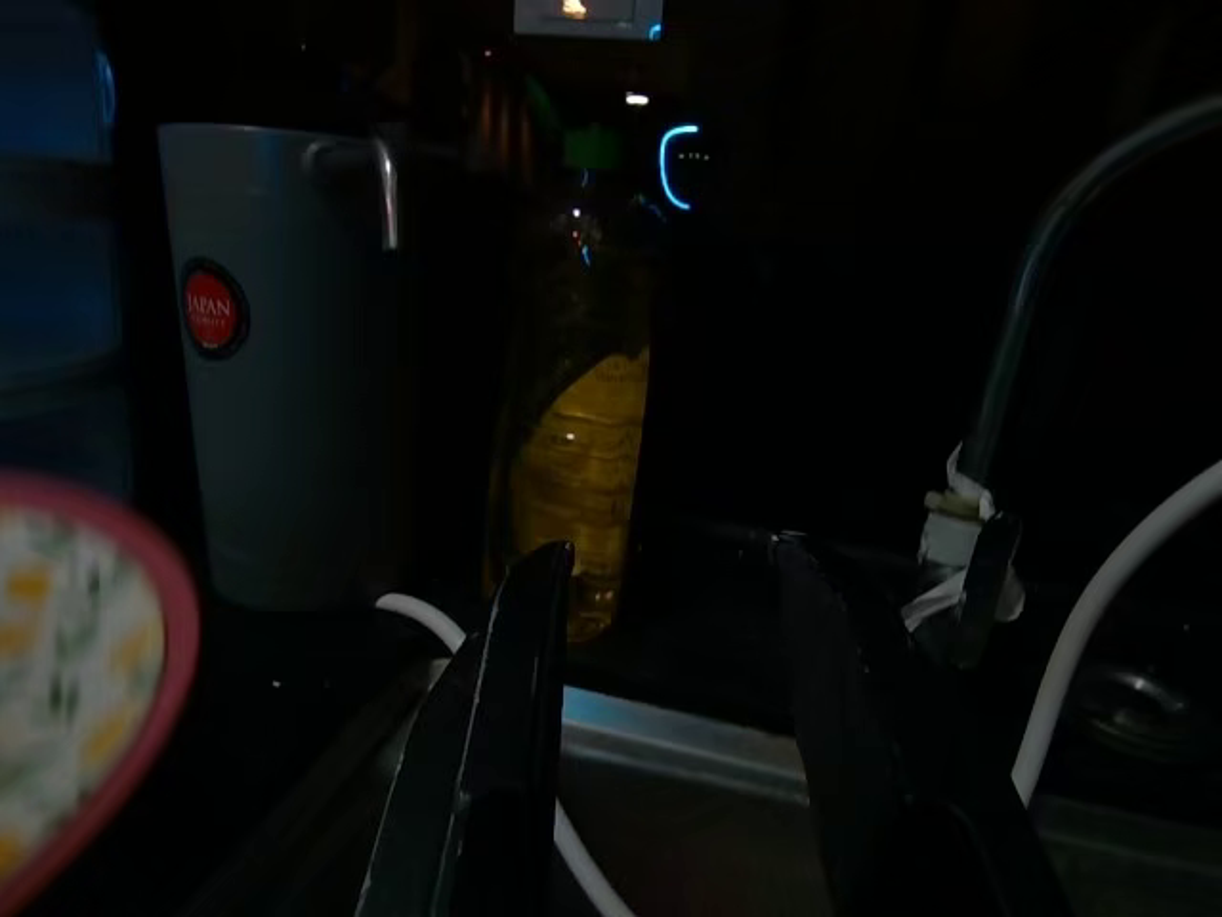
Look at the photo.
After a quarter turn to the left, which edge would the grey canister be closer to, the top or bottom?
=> bottom
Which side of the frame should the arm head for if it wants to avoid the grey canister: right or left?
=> right
